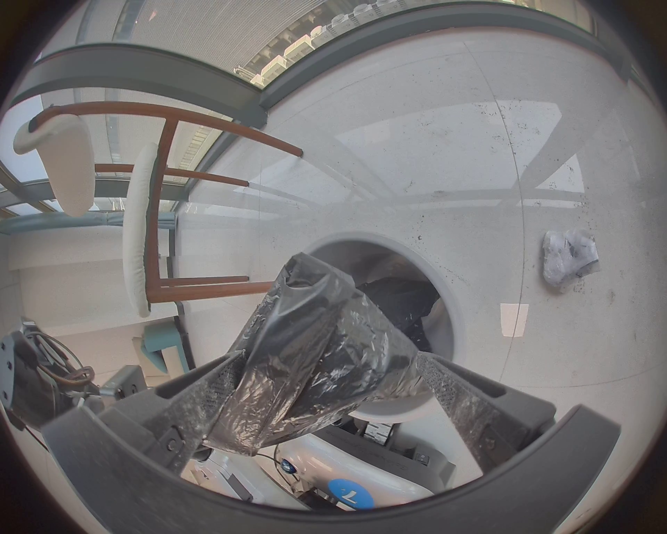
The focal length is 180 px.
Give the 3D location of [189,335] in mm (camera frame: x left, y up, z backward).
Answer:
(1897, -903, -1912)

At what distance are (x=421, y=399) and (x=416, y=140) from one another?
472mm

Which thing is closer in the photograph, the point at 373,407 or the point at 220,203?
the point at 373,407

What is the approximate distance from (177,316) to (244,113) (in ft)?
9.674

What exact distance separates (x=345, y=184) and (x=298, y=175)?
0.191 metres

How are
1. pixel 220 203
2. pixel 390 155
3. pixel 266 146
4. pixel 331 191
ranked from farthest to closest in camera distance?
pixel 220 203, pixel 266 146, pixel 331 191, pixel 390 155

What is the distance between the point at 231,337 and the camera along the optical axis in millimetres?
977

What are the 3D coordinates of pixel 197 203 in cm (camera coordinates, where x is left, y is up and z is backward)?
(113.8, 54.3, -126.3)

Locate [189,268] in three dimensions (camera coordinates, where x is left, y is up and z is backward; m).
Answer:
(1.401, -0.008, -1.493)

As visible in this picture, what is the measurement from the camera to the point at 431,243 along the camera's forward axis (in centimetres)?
34.4

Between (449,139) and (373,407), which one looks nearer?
(373,407)

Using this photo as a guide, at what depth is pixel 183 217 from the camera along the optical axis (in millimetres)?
1657

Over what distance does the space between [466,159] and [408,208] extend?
0.540 feet

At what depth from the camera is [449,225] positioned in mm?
319

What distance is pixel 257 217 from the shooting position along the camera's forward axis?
27.48 inches

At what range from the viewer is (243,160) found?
0.766 metres

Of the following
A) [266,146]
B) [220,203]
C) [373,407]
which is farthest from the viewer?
[220,203]

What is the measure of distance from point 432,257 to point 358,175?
0.269m

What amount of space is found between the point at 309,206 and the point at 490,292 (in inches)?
20.02

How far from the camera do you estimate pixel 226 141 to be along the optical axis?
0.843 meters

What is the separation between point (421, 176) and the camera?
34.1 centimetres

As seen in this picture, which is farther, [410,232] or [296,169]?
[296,169]

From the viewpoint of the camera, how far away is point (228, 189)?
873 mm
